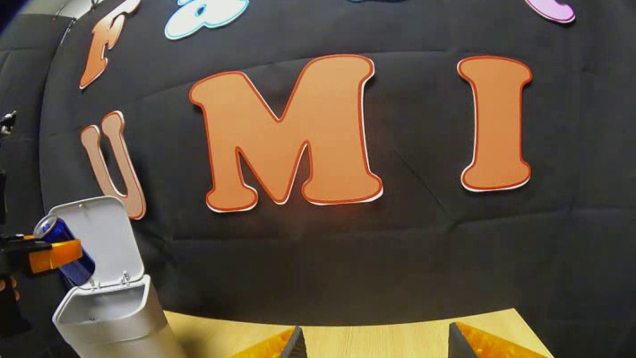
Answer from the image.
Of the spot at pixel x=303, y=301 and the spot at pixel x=280, y=6, which has the smaller depth? Answer: The spot at pixel x=280, y=6
Of the spot at pixel x=158, y=336 and the spot at pixel x=168, y=103, which has the smaller depth? Answer: The spot at pixel x=158, y=336
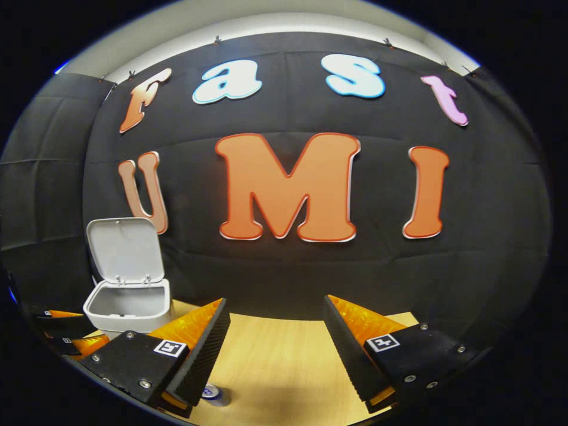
Of the spot at pixel x=135, y=255 and the spot at pixel x=241, y=303, which has the smaller depth? Answer: The spot at pixel x=135, y=255
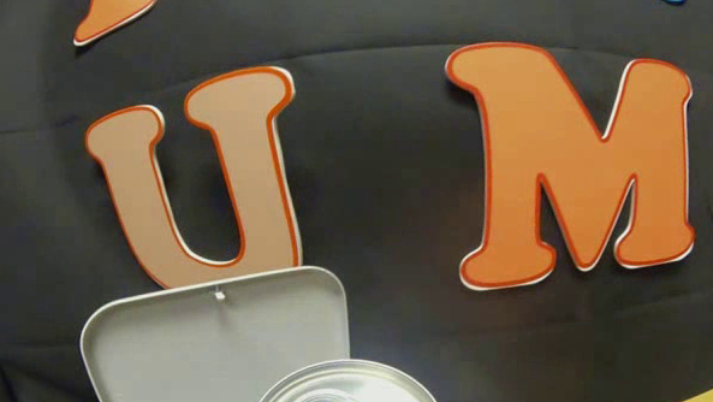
Of the spot at pixel x=340, y=33 and the raised lid @ x=200, y=356, which has the smaller depth? Answer: The raised lid @ x=200, y=356
